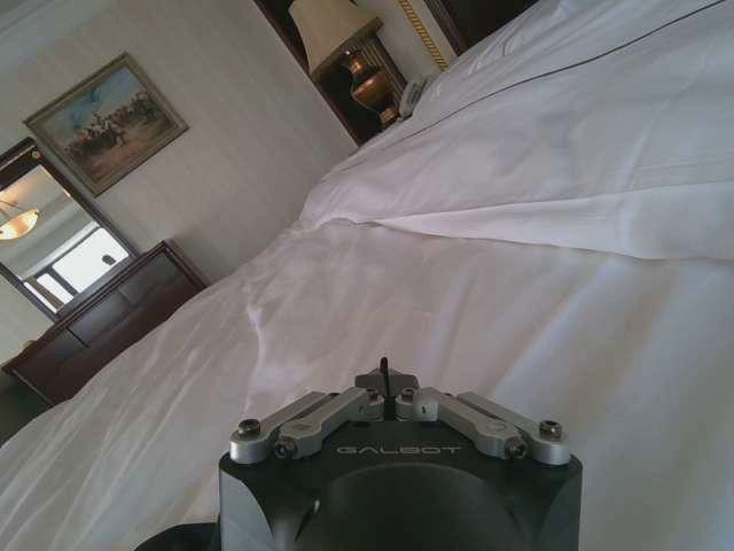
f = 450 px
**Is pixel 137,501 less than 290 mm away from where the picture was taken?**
No

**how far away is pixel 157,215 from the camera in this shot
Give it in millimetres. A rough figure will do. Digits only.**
3123

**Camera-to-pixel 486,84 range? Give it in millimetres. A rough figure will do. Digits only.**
605

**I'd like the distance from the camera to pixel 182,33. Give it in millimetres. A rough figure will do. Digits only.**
3046

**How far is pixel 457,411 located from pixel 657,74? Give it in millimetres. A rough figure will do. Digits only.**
262

